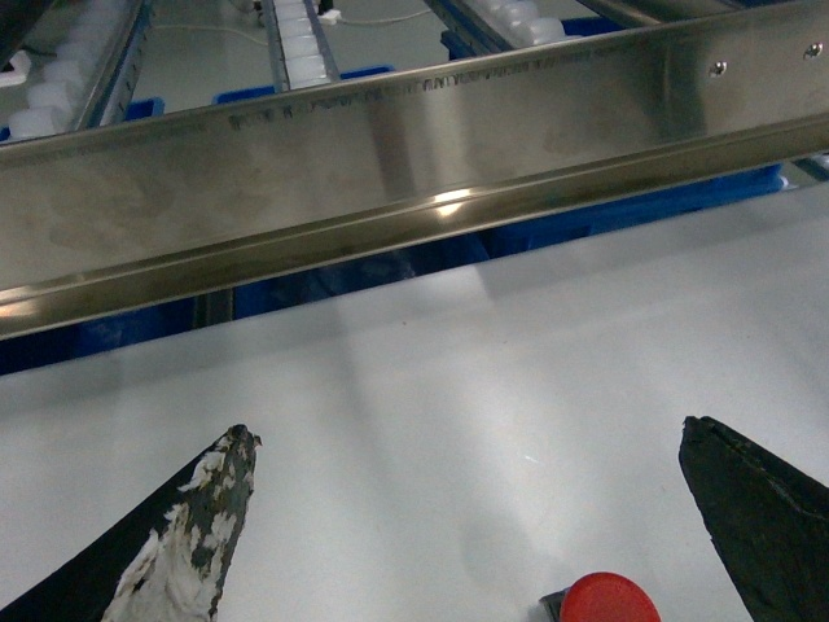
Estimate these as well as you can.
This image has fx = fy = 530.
**What is the distance between the camera and the red button at (609, 599)? Report lengths in millimetres. Answer in a sentence.**
The photo places the red button at (609, 599) at a depth of 197 millimetres.

**Compute the x-y correction (gripper frame, no approach) needed to point the gripper at the red button at (609, 599). Report lengths in millimetres. Answer in a sentence.**
For the TCP to aim directly at the red button at (609, 599), the required in-plane correction is 61 millimetres right and 120 millimetres down.

